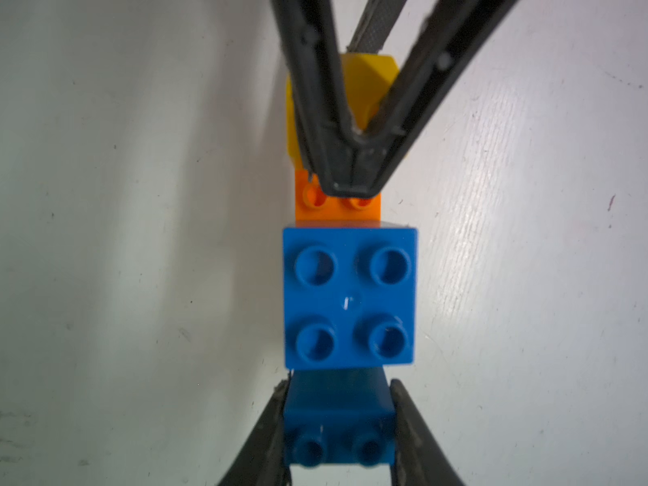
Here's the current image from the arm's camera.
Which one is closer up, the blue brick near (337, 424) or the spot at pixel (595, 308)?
The blue brick near (337, 424), I think.
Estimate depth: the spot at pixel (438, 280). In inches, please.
Estimated at 6.3 in.
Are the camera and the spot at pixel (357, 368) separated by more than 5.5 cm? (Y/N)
Y
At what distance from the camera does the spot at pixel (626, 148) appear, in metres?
That's 0.156 m.
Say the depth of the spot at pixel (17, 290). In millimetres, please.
159 mm or so.
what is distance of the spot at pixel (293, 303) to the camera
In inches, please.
3.0 in from the camera.
